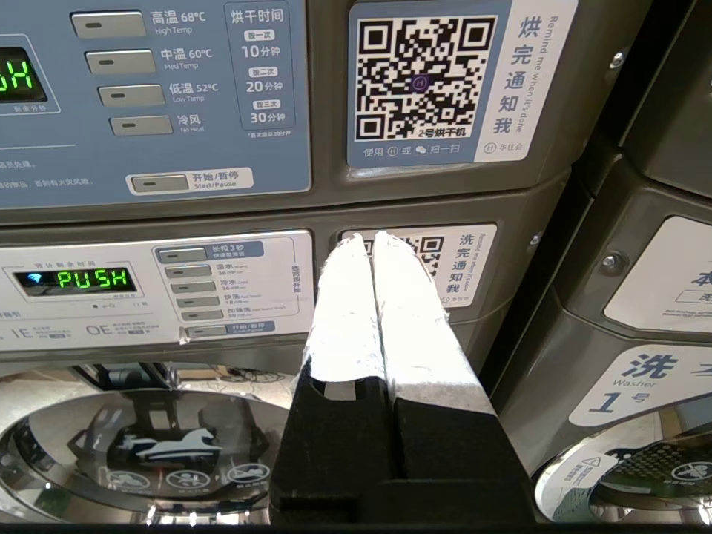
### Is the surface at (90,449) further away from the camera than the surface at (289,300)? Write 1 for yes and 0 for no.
1

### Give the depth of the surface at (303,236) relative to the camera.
285 mm

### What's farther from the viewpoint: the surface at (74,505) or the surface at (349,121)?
the surface at (74,505)

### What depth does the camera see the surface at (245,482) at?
600 mm

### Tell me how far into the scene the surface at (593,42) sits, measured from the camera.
229 mm

